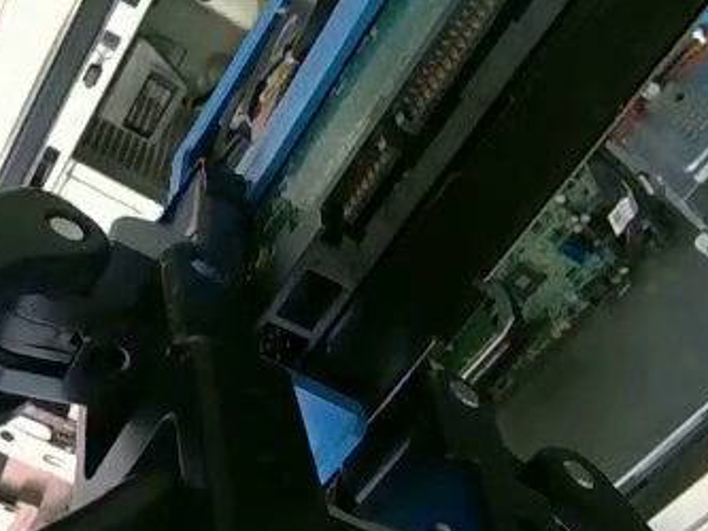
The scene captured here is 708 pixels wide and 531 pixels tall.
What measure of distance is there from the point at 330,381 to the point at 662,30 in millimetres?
65

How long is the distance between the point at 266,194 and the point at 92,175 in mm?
219

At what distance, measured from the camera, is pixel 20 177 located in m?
0.33

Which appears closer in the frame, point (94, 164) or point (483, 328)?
point (94, 164)

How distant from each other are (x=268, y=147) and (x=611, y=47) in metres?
0.06

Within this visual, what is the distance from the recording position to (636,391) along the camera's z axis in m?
0.48

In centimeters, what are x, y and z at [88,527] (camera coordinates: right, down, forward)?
(-2.4, 2.4, 7.3)

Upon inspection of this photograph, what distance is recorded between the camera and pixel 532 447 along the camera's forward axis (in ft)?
1.77

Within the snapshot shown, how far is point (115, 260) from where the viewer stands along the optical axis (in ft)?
0.39

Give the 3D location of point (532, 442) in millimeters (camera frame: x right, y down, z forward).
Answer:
(110, 111, 541)

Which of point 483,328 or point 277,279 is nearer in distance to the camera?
point 277,279

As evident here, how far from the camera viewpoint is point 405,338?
0.419 ft

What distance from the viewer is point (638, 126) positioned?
44.3 cm

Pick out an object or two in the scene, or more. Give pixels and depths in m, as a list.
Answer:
- disk [411, 71]: 0.116 m

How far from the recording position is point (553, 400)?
549 mm

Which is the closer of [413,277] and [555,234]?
[413,277]

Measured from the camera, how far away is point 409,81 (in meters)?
0.12
